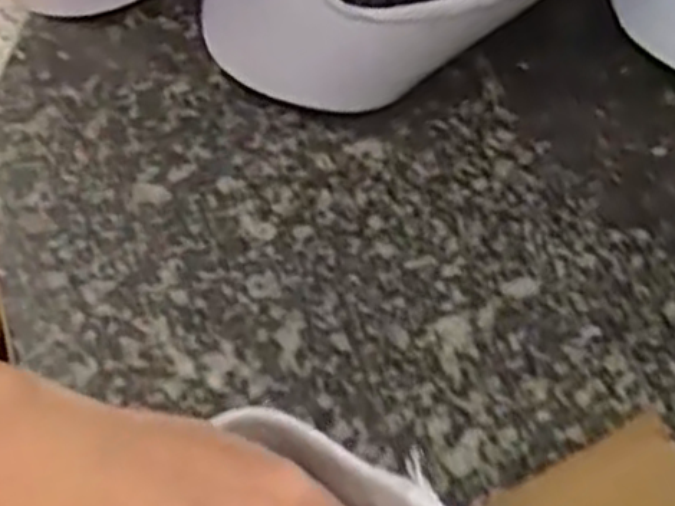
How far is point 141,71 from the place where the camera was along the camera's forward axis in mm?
423

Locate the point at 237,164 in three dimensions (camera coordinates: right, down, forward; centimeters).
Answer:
(-3.8, -3.4, 39.5)

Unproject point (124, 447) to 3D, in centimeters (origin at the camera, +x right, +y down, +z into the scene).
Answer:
(-4.8, 4.3, 23.3)

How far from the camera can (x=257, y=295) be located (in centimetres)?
36.3

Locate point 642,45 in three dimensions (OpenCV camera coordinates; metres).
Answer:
(0.125, -0.085, 0.416)

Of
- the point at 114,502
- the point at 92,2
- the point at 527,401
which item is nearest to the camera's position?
the point at 114,502

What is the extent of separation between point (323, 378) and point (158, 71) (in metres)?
0.156

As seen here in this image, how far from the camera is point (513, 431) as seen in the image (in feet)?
1.086

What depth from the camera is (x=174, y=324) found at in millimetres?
358

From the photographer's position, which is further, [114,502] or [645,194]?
[645,194]

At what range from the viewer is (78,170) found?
397mm

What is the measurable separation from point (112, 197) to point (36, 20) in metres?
0.103

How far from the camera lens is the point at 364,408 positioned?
34.0 cm

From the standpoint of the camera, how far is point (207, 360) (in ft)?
1.147

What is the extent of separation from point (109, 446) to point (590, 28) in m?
0.284

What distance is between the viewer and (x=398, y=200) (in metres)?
0.383

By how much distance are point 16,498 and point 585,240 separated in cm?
22.2

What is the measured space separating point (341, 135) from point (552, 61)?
0.095 metres

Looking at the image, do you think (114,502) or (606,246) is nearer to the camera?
(114,502)

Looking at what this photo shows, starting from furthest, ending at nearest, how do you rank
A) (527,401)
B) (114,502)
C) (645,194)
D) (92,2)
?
(92,2), (645,194), (527,401), (114,502)

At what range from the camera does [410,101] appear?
0.407 meters

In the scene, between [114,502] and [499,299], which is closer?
[114,502]

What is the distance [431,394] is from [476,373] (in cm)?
1.7
